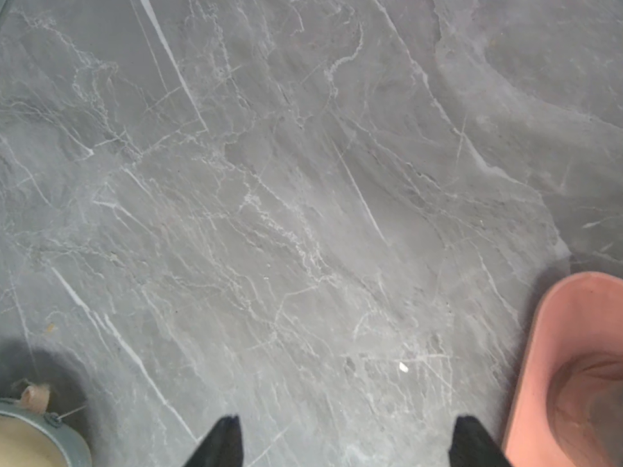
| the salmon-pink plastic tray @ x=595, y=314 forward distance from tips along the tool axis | 0.130 m |
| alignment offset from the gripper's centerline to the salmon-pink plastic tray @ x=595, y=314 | 0.138 m to the right, 0.082 m down |
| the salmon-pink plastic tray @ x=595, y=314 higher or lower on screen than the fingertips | higher |
